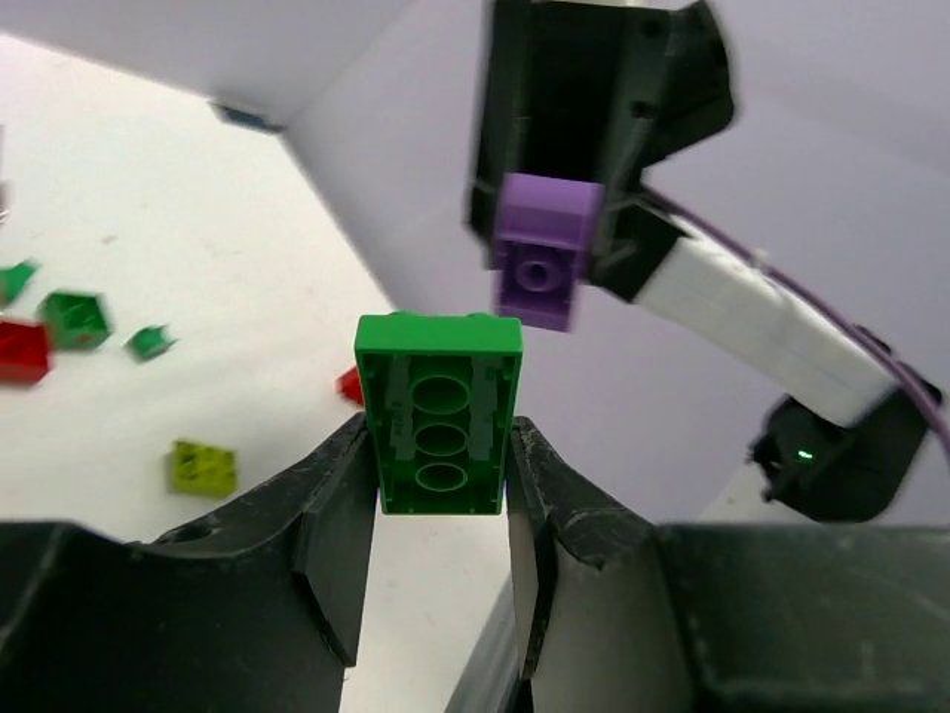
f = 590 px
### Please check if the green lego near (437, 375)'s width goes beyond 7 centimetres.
No

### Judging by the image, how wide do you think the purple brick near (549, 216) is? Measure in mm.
About 32 millimetres.

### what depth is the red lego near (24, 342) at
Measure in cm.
It's about 34.8 centimetres away.

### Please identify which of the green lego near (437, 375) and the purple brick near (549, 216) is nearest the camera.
The nearer one is the green lego.

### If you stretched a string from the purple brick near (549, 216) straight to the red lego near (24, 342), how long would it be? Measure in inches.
13.1 inches or so.

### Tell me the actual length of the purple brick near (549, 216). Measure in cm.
Approximately 5.3 centimetres.

